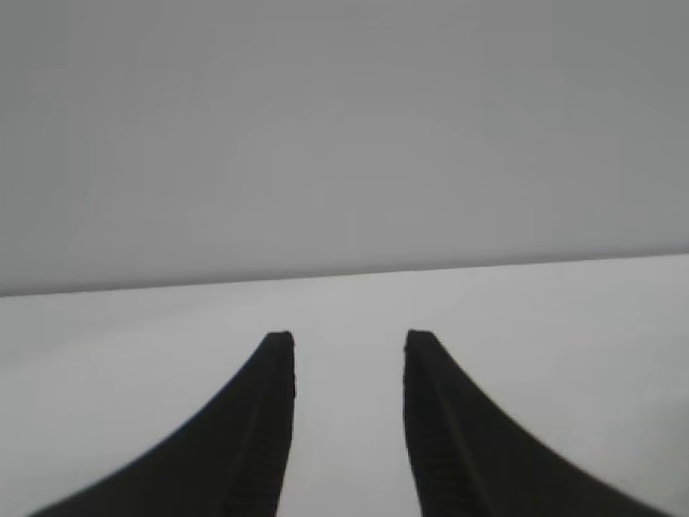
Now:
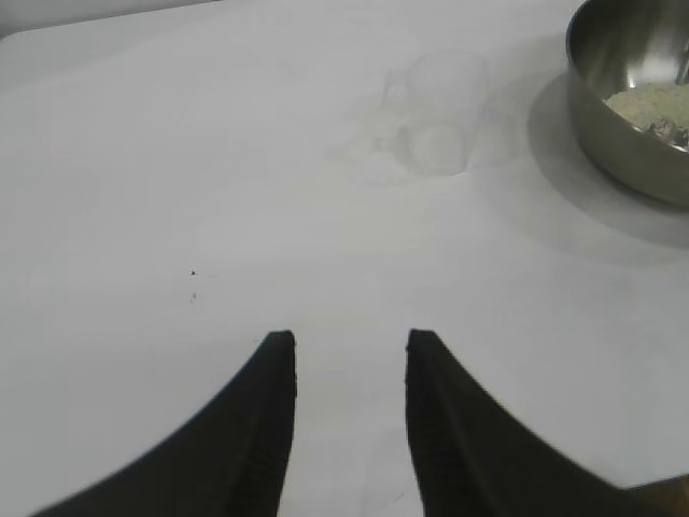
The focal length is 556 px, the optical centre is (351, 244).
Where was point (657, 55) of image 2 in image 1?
out of view
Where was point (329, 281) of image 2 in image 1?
out of view
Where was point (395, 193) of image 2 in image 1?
out of view
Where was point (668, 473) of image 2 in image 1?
out of view
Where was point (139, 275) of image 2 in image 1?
out of view
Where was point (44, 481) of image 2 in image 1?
out of view
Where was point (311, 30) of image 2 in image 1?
[331, 360]
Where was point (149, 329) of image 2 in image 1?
out of view
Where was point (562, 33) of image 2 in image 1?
out of view
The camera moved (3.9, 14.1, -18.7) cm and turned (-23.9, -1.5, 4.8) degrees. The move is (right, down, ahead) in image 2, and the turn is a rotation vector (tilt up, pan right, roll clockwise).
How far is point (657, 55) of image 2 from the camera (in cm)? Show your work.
Match in image 1: out of view, so can't triangulate
Estimated depth ≈ 50.3 cm
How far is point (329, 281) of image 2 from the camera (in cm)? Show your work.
Match in image 1: out of view, so can't triangulate
Estimated depth ≈ 42.0 cm
